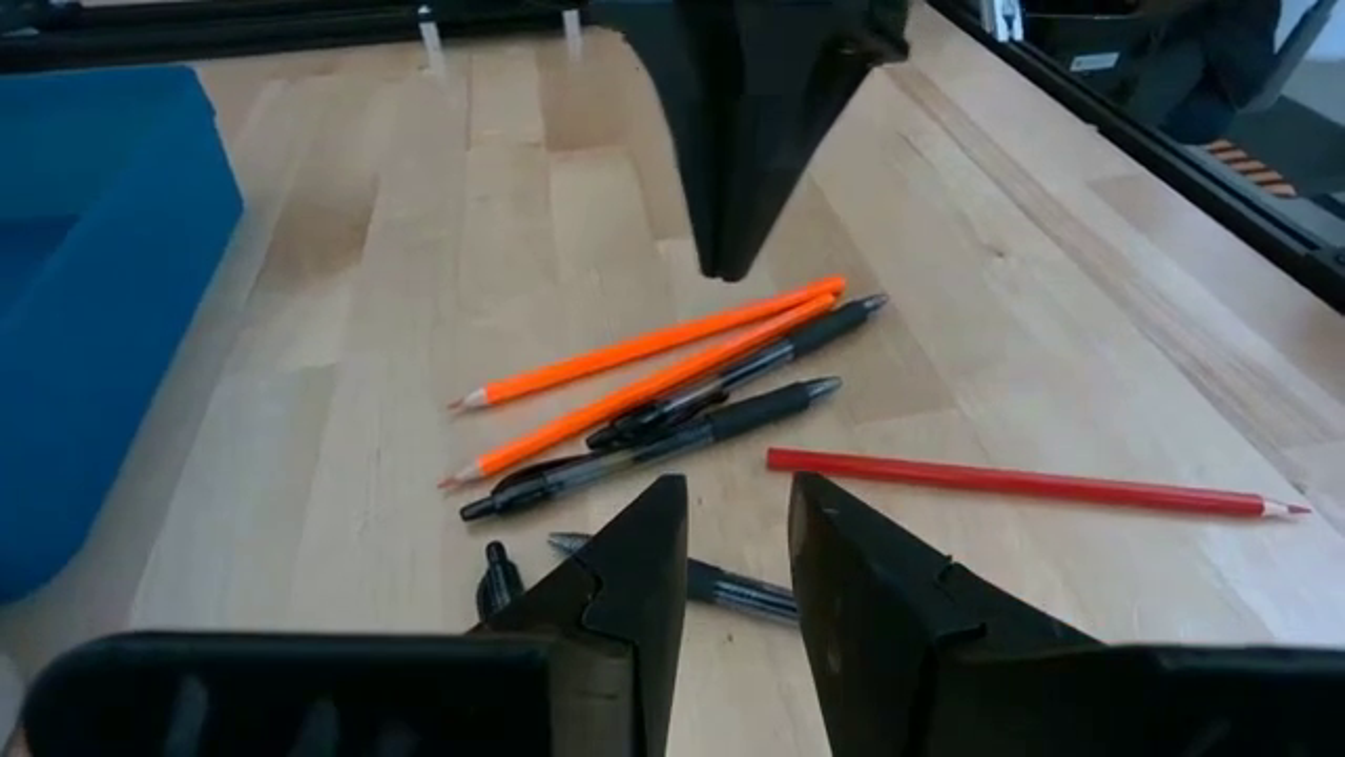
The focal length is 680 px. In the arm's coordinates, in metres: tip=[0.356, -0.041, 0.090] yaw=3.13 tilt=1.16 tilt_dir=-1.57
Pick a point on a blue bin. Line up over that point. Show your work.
Blue bin: pixel (118, 188)
Going straight down, the gripper lands at: (726, 728)
Offset right in the image: about -0.214 m
Offset up in the image: about 0.160 m
Image right, in the arm's axes = (cos(yaw), sin(yaw)) = (cos(3.13), sin(3.13)) = (-1.000, 0.012)
Image up, in the arm's axes = (-sin(yaw), cos(yaw)) = (-0.012, -1.000)
Move = offset right * image right + offset up * image up = -0.214 * (-1.000, 0.012) + 0.160 * (-0.012, -1.000) = (0.212, -0.163) m
New position = tip + move = (0.356, -0.041) + (0.212, -0.163) = (0.568, -0.204) m
Distance to move = sqrt(0.212^2 + (-0.163)^2) = 0.267 m
Lined up before moving (within 0.02 m)? 0.267 >= 0.02, so no
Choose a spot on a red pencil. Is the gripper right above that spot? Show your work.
Red pencil: pixel (885, 469)
Going straight down, the gripper lands at: (726, 728)
Offset right in the image: about 0.057 m
Offset up in the image: about 0.081 m
Image right, in the arm's axes = (cos(yaw), sin(yaw)) = (cos(3.13), sin(3.13)) = (-1.000, 0.012)
Image up, in the arm's axes = (-sin(yaw), cos(yaw)) = (-0.012, -1.000)
Move = offset right * image right + offset up * image up = 0.057 * (-1.000, 0.012) + 0.081 * (-0.012, -1.000) = (-0.058, -0.080) m
New position = tip + move = (0.356, -0.041) + (-0.058, -0.080) = (0.298, -0.121) m
Distance to move = sqrt((-0.058)^2 + (-0.080)^2) = 0.099 m
Lined up (within 0.02 m)? 0.099 >= 0.02, so no
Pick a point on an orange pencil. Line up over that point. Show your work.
Orange pencil: pixel (749, 339)
Going straight down, the gripper lands at: (726, 728)
Offset right in the image: about 0.015 m
Offset up in the image: about 0.143 m
Image right, in the arm's axes = (cos(yaw), sin(yaw)) = (cos(3.13), sin(3.13)) = (-1.000, 0.012)
Image up, in the arm's axes = (-sin(yaw), cos(yaw)) = (-0.012, -1.000)
Move = offset right * image right + offset up * image up = 0.015 * (-1.000, 0.012) + 0.143 * (-0.012, -1.000) = (-0.017, -0.143) m
New position = tip + move = (0.356, -0.041) + (-0.017, -0.143) = (0.339, -0.184) m
Distance to move = sqrt((-0.017)^2 + (-0.143)^2) = 0.144 m
Lined up before moving (within 0.02 m)? 0.144 >= 0.02, so no
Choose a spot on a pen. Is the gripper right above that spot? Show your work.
Pen: pixel (782, 402)
Going straight down, the gripper lands at: (726, 728)
Offset right in the image: about 0.025 m
Offset up in the image: about 0.108 m
Image right, in the arm's axes = (cos(yaw), sin(yaw)) = (cos(3.13), sin(3.13)) = (-1.000, 0.012)
Image up, in the arm's axes = (-sin(yaw), cos(yaw)) = (-0.012, -1.000)
Move = offset right * image right + offset up * image up = 0.025 * (-1.000, 0.012) + 0.108 * (-0.012, -1.000) = (-0.026, -0.108) m
New position = tip + move = (0.356, -0.041) + (-0.026, -0.108) = (0.330, -0.149) m
Distance to move = sqrt((-0.026)^2 + (-0.108)^2) = 0.111 m
Lined up (within 0.02 m)? 0.111 >= 0.02, so no
